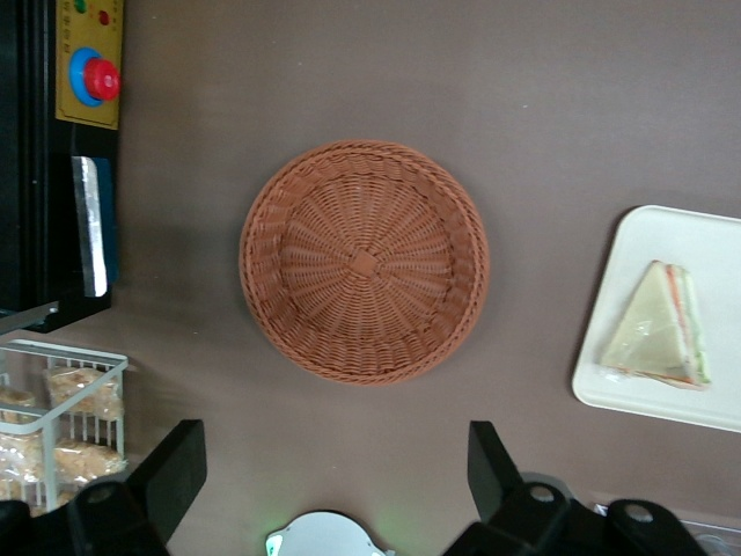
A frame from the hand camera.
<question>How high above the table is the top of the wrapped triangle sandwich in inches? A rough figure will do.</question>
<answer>Around 2 inches.</answer>
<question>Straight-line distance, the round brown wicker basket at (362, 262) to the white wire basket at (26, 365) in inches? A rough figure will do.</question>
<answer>Around 21 inches.</answer>
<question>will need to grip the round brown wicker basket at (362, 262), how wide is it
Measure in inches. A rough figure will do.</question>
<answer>Around 11 inches.</answer>
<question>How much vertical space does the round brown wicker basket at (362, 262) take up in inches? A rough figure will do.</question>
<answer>Around 2 inches.</answer>
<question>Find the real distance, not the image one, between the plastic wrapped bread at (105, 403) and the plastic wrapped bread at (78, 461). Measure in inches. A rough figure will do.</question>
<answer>Around 4 inches.</answer>
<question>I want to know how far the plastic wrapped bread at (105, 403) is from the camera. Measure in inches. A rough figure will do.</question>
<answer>Around 25 inches.</answer>
